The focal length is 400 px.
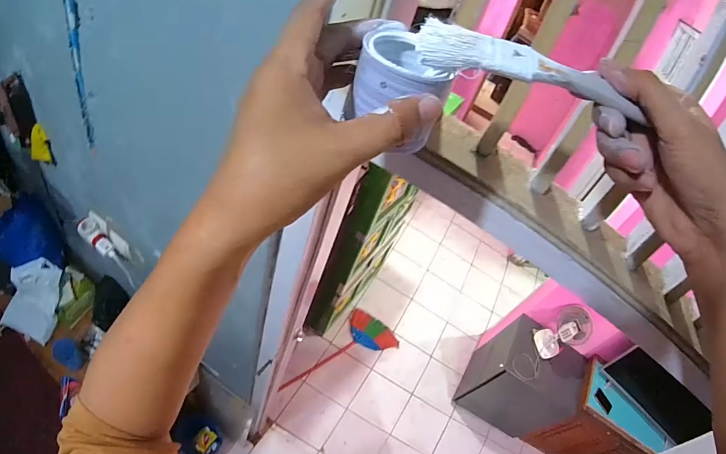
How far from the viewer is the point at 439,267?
113.34 inches

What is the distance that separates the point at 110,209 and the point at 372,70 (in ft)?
2.859

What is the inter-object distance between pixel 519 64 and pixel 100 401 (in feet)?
1.150

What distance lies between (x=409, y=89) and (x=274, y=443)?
83.70 inches

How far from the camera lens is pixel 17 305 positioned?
1.116 metres

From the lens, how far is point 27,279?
3.656 feet

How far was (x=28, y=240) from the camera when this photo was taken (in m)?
1.214

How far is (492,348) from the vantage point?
213.8 centimetres

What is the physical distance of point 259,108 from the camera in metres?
0.184

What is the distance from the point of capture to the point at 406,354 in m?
2.378

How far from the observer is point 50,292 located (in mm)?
1147

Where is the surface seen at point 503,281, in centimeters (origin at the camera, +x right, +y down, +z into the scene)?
(111.1, 41.6, 296.6)

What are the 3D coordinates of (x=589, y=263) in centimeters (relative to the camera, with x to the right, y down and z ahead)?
(22.1, 3.2, 33.8)

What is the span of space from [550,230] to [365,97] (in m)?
0.228

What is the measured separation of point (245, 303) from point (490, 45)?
2.113 ft

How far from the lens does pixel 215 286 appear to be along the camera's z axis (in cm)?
21.5

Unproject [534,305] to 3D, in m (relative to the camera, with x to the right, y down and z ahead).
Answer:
(0.979, 0.427, 2.065)
